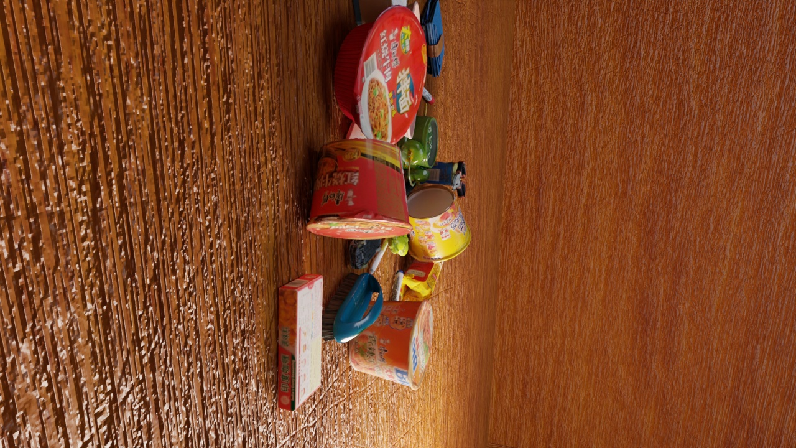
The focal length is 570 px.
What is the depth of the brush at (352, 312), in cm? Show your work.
Edge pixels: (368, 272), (326, 340)
Real size across the view ~ 11.8 cm
Size in pixels = sqrt((368 - 326)**2 + (340 - 272)**2) = 80 px
Depth = focal length * real size / size in pixels = 570 * 11.8 / 80 = 84.1 cm
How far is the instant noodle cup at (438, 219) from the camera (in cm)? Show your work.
Edge pixels: (438, 185), (438, 261)
Real size across the view ~ 15.8 cm
Size in pixels = 261 - 185 = 76 px
Depth = focal length * real size / size in pixels = 570 * 15.8 / 76 = 118.5 cm
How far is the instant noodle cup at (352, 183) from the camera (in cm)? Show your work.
Edge pixels: (306, 227), (411, 226)
Real size across the view ~ 13.7 cm
Size in pixels = sqrt((411 - 306)**2 + (227 - 226)**2) = 105 px
Depth = focal length * real size / size in pixels = 570 * 13.7 / 105 = 74.4 cm
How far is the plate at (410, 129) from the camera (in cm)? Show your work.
Edge pixels: (417, 2), (409, 139)
Real size across the view ~ 23.8 cm
Size in pixels = sqrt((417 - 409)**2 + (139 - 2)**2) = 137 px
Depth = focal length * real size / size in pixels = 570 * 23.8 / 137 = 99.0 cm
